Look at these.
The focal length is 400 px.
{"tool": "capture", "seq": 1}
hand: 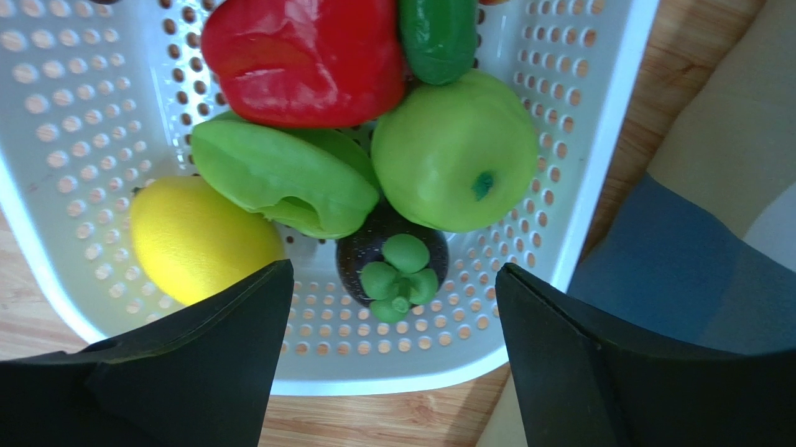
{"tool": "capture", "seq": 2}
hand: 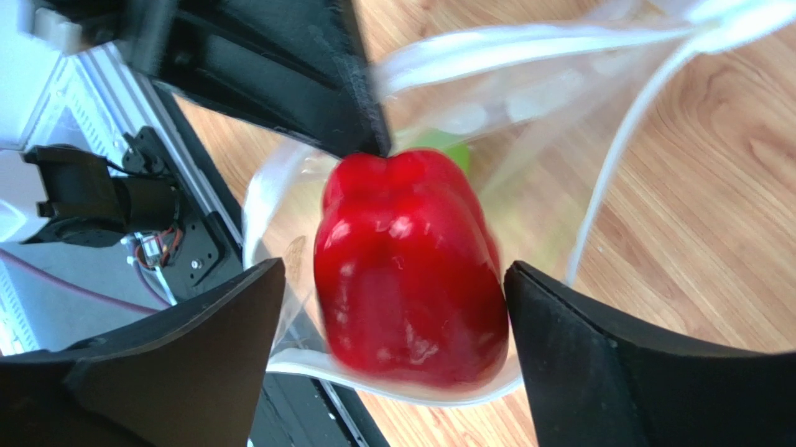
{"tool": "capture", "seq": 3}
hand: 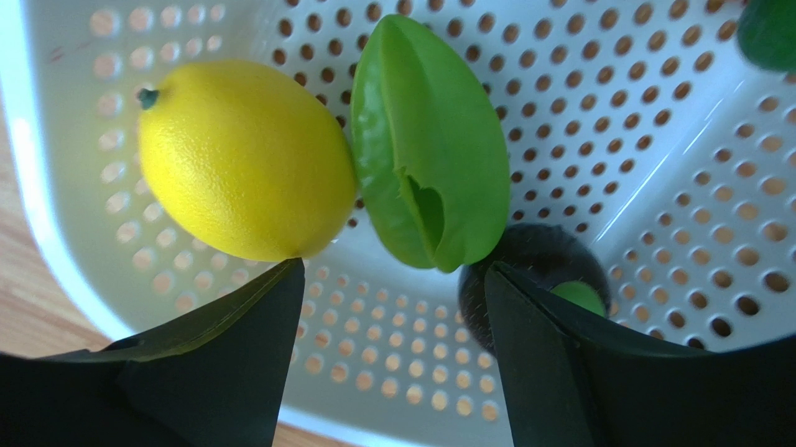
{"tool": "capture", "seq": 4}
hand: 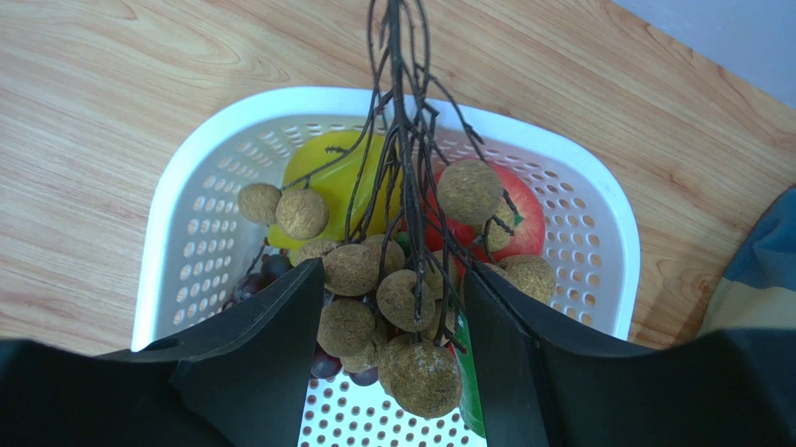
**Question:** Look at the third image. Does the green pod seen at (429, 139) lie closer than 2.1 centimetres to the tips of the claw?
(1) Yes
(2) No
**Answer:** 2

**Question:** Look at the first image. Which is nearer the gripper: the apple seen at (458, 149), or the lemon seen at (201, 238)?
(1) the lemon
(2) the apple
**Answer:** 2

